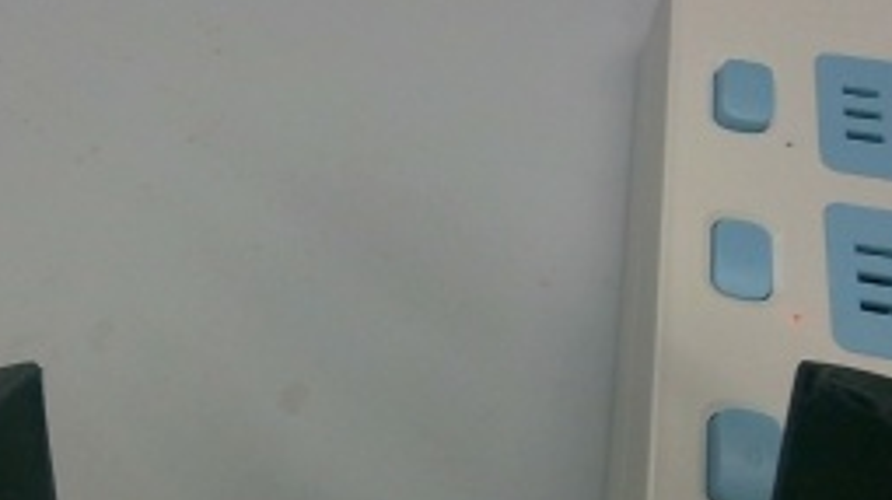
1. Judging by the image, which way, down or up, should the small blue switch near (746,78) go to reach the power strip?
down
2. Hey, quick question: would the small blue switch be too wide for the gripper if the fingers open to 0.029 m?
No.
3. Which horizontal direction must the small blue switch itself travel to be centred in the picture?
left
